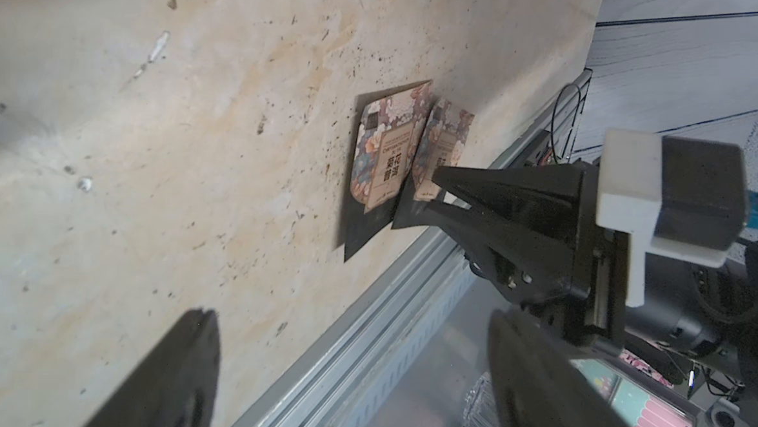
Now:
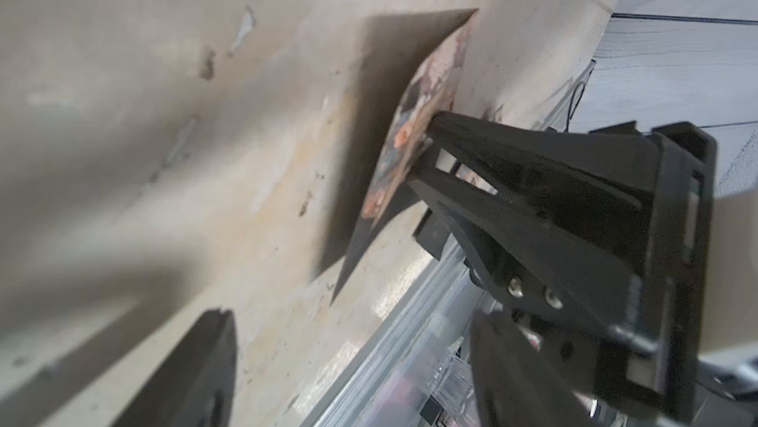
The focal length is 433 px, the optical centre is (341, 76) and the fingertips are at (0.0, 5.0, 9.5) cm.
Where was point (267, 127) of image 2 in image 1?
[219, 52]
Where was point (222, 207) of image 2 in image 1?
[192, 105]
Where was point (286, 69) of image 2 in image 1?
[228, 12]
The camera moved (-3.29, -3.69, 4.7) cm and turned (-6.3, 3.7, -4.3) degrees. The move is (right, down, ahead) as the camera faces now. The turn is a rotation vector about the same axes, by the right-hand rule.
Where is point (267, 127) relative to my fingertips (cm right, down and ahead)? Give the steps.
Match in image 1: (219, 52)
Lens distortion: small
With the camera's turn undone = (219, 52) rotated by (6.3, -3.7, 4.3) degrees = (190, -8)
Disparity in y = -8 − 127 = -135 px
Pixels from centre = -8 − 76 = -84 px
Depth = (focal length × move down − pixels from centre × move ahead) / disparity = (433 × (-3.69) − (-84) × 4.7) / (-135) = (-1597.77 − (-394.8)) / (-135) = -1202.97 / (-135) = 8.9 cm
Right of the camera = (x − centre x) × depth / focal length = (267 − 341) × 8.9 / 433 = -1.5 cm
Down from the camera = (y − centre y) × depth / focal length = (127 − 76) × 8.9 / 433 = 1.0 cm
From the fingertips = (right, down, depth) − fingertips = (-1.5, 1.0, 8.9) − (0.0, 5.0, 9.5) = (-1.5, -4.0, -0.6) cm
Between the fingers? no
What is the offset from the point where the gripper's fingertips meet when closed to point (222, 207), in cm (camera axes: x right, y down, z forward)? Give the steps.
Match in image 1: (192, 105)
Lens distortion: small
With the camera's turn undone = (192, 105) rotated by (6.3, -3.7, 4.3) degrees = (160, 45)
Disparity in y = 45 − 207 = -162 px
Pixels from centre = 45 − 76 = -31 px
Depth = (focal length × move down − pixels from centre × move ahead) / disparity = (433 × (-3.69) − (-31) × 4.7) / (-162) = (-1597.77 − (-145.7)) / (-162) = -1452.07 / (-162) = 9.0 cm
Right of the camera ≈ -2.5 cm
Down from the camera ≈ 2.5 cm
From the fingertips = (right, down, depth) − fingertips = (-2.5, 2.5, 9.0) − (0.0, 5.0, 9.5) = (-2.5, -2.5, -0.5) cm
Between the fingers? no
